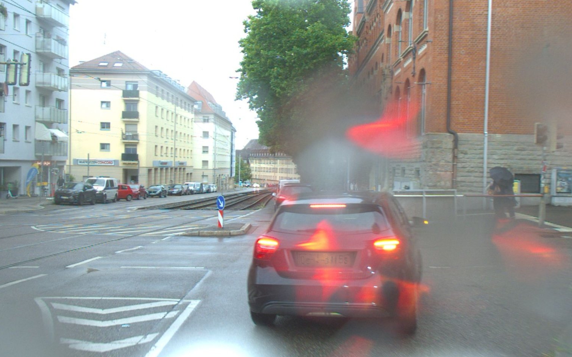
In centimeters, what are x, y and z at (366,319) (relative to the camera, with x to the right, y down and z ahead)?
(75, 125, 567)

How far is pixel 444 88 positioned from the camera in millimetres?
25243

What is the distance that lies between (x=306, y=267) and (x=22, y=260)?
838 centimetres

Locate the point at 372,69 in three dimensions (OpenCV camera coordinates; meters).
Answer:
(7.75, -9.40, 54.98)

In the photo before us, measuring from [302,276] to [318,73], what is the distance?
151 feet

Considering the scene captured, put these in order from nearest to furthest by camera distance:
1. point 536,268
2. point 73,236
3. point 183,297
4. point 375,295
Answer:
point 375,295, point 183,297, point 536,268, point 73,236

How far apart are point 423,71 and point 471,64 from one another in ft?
9.69

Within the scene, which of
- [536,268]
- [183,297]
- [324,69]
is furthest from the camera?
[324,69]

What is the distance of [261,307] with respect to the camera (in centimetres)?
583

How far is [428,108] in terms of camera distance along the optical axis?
2623 centimetres

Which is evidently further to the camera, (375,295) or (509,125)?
(509,125)

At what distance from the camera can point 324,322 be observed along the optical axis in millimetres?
5877

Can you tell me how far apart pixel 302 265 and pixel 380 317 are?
855 mm

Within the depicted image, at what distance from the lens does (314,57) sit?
53.2 meters

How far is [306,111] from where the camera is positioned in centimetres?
5431

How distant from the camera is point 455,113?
25289 millimetres

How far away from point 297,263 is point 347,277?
1.67 ft

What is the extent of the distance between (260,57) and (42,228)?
38.0m

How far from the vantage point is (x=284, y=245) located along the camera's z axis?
6.00 meters

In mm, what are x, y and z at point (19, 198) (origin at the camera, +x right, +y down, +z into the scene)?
(-19946, 1392, 45600)

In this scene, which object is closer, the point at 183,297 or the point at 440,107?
the point at 183,297

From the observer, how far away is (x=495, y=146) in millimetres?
25240

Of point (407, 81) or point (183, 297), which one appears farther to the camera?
point (407, 81)
